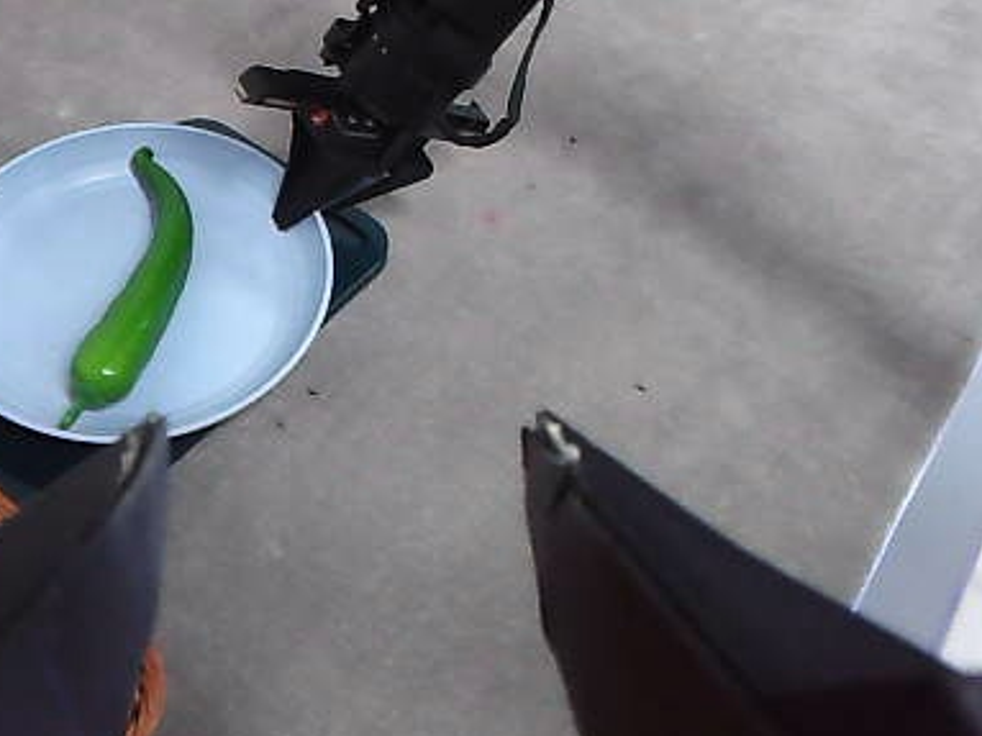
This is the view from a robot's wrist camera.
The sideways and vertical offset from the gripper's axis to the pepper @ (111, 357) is 113 mm to the left and 182 mm down.
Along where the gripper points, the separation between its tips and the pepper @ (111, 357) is 377 mm.
